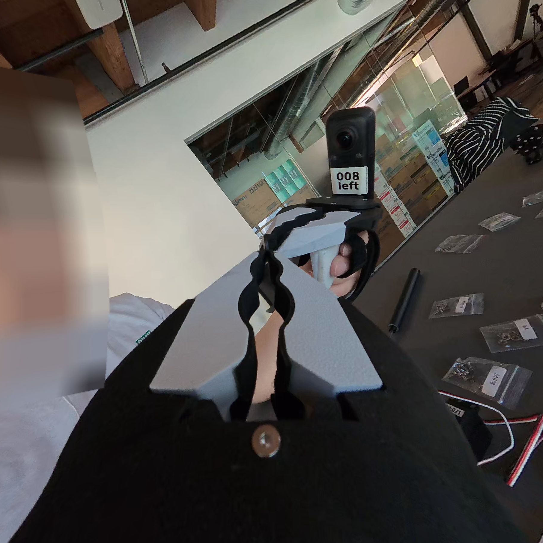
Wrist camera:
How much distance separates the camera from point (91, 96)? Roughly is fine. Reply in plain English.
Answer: It's roughly 2.2 m from the lens.
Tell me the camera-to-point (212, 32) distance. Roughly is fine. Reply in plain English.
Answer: The camera is 2.4 m from point (212, 32).
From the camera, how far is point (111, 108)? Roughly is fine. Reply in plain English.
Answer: Point (111, 108) sits about 2.0 m away.
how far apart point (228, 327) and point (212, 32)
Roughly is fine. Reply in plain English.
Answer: Just about 3.4 m.
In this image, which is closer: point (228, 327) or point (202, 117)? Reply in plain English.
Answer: The nearer one is point (228, 327).
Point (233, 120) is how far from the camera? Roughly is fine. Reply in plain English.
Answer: I'd say 3.7 m.
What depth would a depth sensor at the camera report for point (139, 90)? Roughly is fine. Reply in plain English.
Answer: Estimated at 2.1 m.
